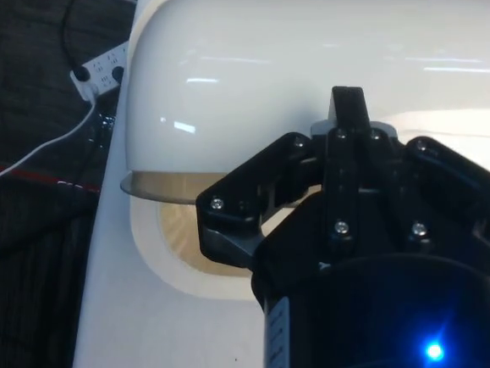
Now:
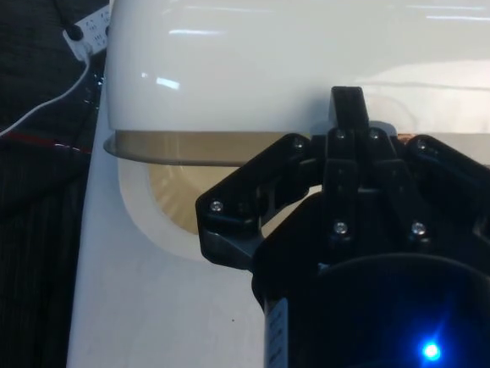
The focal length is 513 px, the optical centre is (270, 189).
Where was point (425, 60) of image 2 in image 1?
[425, 108]
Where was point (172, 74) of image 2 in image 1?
[188, 118]
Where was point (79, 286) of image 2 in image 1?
[83, 322]
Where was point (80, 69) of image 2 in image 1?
[86, 109]
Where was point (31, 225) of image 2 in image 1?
[31, 261]
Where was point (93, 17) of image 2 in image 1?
[100, 59]
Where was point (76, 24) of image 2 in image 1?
[83, 65]
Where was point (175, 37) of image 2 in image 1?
[193, 85]
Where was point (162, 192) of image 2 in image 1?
[170, 230]
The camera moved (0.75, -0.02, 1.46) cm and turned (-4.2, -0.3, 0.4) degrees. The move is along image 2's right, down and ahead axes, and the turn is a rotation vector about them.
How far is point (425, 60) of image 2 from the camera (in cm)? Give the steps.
In image 1: (425, 108)
Lens distortion: small
Corrected for the turn = (425, 108) rotated by (4.2, 0.3, -0.4) degrees = (430, 68)
Disparity in y = 68 − 60 = 8 px, too small to triangulate
Depth ≈ 27.2 cm
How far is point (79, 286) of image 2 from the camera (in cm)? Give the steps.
In image 1: (83, 322)
Lens distortion: small
Corrected for the turn = (83, 322) rotated by (4.2, 0.3, -0.4) degrees = (90, 284)
Disparity in x = 90 − 79 = 11 px
Pixels from centre = 90 − 270 = -180 px
Depth = (focal length × move right − pixels from centre × move ahead) / disparity = (513 × 0.75 − (-180) × 1.46) / 11 = (384.75 − (-262.8)) / 11 = 647.55 / 11 = 58.9 cm
